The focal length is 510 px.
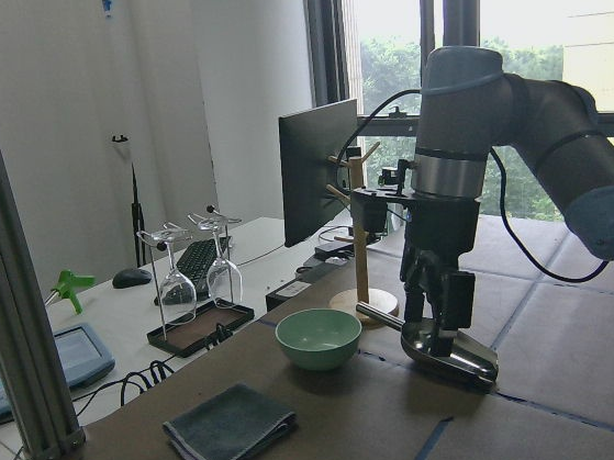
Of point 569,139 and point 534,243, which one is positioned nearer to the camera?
point 569,139

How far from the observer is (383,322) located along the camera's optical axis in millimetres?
770

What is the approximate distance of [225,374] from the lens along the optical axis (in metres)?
0.701

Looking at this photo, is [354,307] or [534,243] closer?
[354,307]

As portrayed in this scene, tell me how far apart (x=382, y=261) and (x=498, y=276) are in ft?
0.677

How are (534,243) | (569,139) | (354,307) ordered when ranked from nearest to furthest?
(569,139) < (354,307) < (534,243)

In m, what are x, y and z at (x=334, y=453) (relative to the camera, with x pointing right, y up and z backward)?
(0.030, -0.242, -0.552)

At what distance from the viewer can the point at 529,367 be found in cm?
66.1

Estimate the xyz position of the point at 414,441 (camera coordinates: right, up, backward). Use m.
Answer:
(0.118, -0.232, -0.560)

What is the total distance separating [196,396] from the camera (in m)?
0.661

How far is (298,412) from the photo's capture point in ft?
2.026

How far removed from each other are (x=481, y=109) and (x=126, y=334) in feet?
2.520

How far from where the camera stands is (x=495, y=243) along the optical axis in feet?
3.306

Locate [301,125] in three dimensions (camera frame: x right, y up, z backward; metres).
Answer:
(-0.012, 0.228, -1.116)

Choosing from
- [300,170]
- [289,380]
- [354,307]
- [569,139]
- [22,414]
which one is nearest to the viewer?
[569,139]

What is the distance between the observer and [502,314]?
0.780 meters

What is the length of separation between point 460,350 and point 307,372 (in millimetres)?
203

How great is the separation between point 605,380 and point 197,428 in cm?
50.0

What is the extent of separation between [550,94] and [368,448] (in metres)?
0.422

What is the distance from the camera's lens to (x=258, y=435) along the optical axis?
582 millimetres

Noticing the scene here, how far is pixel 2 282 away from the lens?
1.777 ft

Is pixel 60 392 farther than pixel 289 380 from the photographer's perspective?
No

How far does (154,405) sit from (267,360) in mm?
162
